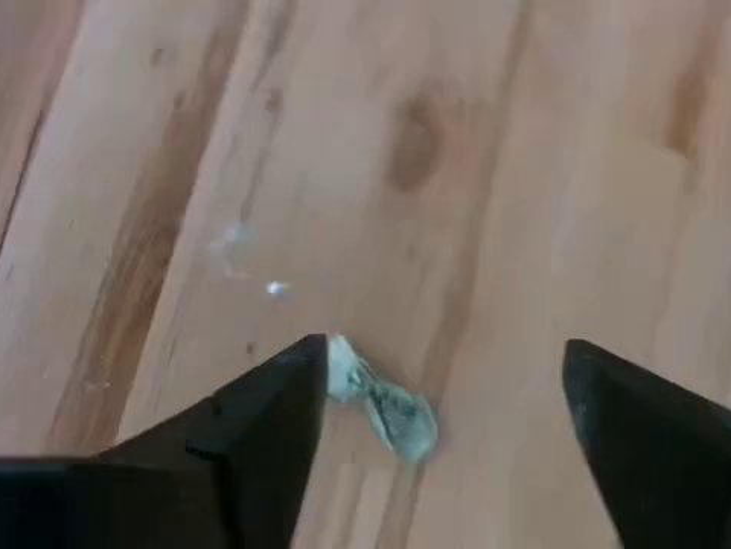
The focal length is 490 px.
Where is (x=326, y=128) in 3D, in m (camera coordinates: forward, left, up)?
(0.166, 0.013, 0.048)

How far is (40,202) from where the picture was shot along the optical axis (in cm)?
15.2

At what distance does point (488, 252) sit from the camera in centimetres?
17.5

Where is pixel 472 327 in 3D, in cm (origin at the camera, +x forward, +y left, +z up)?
(17.3, -3.8, -1.9)

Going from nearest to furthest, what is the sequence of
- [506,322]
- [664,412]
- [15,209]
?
[664,412] < [15,209] < [506,322]

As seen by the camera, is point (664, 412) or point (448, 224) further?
point (448, 224)

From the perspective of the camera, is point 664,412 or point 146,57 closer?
point 664,412

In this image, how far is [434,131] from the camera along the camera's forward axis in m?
0.173

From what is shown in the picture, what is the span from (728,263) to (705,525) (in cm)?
17.6

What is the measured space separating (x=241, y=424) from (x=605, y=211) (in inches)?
6.52

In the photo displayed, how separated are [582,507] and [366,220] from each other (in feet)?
0.443

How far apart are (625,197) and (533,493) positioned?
0.118m

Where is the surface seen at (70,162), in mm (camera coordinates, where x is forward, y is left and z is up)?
(153, 87, 33)

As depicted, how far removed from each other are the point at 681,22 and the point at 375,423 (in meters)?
0.201

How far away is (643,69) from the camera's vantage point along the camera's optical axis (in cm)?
18.8

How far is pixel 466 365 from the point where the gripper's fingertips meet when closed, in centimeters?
6.8

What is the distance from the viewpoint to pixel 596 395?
0.087 metres

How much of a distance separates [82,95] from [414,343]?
0.128 meters

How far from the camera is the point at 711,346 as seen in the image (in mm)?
191

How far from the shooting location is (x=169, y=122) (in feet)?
0.519

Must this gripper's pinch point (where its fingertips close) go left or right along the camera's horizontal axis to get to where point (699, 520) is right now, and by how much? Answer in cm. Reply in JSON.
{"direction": "right", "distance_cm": 2.4}

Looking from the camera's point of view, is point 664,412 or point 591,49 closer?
point 664,412

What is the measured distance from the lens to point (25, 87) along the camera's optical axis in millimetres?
152

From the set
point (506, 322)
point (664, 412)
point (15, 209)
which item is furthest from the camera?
point (506, 322)

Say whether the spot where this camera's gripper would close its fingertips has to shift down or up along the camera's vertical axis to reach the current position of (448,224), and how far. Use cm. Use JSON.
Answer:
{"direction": "up", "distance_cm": 3.8}

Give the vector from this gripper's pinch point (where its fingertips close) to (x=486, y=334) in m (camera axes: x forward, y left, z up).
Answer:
(0.066, -0.024, -0.001)

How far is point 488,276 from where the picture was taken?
175mm
